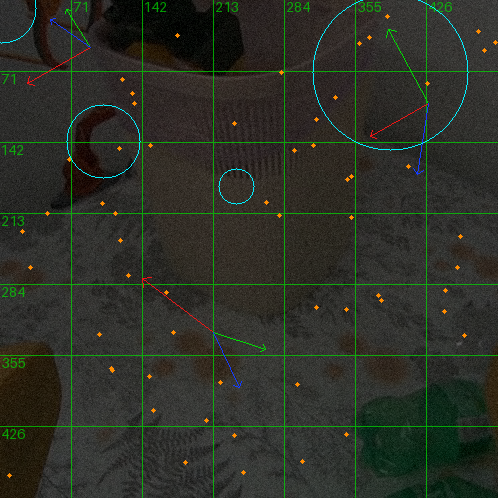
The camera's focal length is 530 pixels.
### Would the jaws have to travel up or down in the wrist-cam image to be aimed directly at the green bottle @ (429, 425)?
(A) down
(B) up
(A) down

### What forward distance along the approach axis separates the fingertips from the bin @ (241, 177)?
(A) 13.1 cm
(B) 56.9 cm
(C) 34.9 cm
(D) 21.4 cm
(C) 34.9 cm

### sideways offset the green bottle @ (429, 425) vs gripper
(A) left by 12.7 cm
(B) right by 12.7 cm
(B) right by 12.7 cm

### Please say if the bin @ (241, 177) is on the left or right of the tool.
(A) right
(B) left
(B) left

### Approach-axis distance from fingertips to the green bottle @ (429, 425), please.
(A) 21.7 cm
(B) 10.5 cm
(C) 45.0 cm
(A) 21.7 cm

